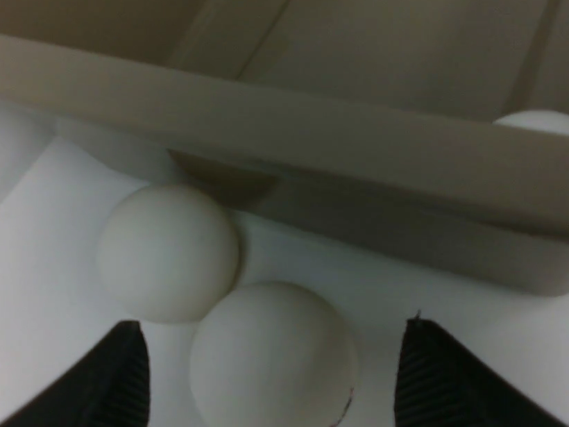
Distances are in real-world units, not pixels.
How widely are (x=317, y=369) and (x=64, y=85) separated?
8.2 centimetres

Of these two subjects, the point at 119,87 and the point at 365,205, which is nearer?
the point at 119,87

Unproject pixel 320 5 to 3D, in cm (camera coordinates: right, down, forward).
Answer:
(1.5, -8.6, 25.8)

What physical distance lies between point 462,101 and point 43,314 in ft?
0.518

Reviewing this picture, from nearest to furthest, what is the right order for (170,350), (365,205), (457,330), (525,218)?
(525,218), (365,205), (457,330), (170,350)

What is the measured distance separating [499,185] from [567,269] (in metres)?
0.070

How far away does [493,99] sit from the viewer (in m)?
0.207

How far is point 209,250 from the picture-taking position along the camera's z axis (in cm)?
17.4

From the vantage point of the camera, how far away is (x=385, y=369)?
169 millimetres

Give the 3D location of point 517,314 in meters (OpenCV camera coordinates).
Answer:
(0.061, 0.026, 0.168)

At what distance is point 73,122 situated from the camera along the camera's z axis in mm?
129

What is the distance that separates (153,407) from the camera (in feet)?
0.593

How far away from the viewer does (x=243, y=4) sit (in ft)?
0.896

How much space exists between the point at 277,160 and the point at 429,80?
5.33 inches

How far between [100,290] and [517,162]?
15.9 centimetres

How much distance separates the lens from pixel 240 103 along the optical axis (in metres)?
0.106

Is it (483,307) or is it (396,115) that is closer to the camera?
(396,115)

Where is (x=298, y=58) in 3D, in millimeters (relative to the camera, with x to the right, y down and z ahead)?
(5, -60, 244)

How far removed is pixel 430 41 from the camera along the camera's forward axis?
0.230m

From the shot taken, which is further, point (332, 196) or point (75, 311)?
point (75, 311)

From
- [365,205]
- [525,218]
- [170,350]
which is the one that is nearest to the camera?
[525,218]

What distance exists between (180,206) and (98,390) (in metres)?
0.091

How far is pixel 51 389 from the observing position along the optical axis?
8.8cm
